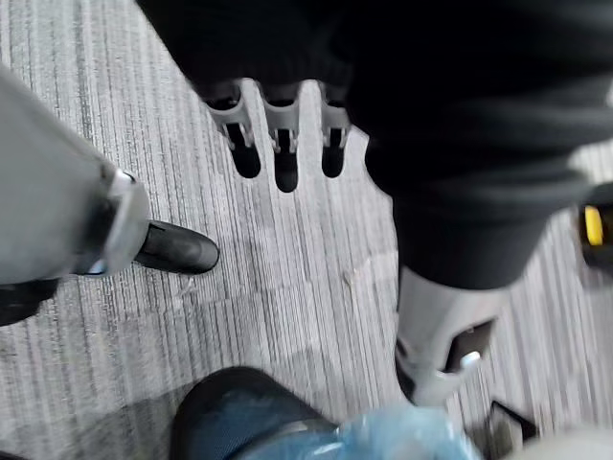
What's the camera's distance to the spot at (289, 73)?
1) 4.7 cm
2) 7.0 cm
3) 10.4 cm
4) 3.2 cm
2)
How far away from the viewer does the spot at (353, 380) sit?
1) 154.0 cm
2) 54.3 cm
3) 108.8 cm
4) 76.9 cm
2)
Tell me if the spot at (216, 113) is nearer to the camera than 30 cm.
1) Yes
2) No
1)
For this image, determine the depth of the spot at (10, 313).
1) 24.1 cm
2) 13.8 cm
2)
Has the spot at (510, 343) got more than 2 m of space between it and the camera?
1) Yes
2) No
2)
